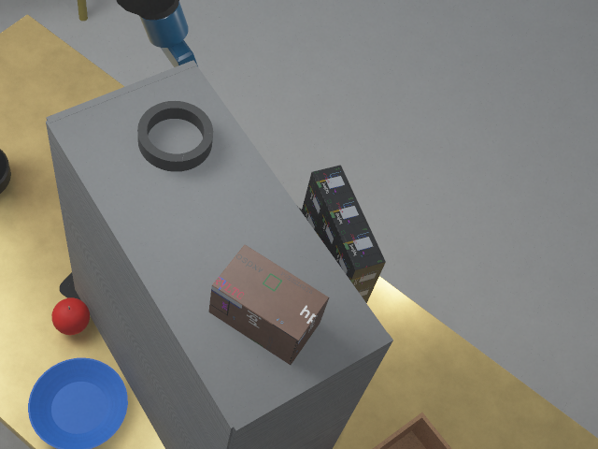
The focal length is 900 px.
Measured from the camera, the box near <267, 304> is 1033 mm away.
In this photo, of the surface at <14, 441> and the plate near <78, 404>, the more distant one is the surface at <14, 441>.
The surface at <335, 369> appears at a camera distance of 1082 mm.
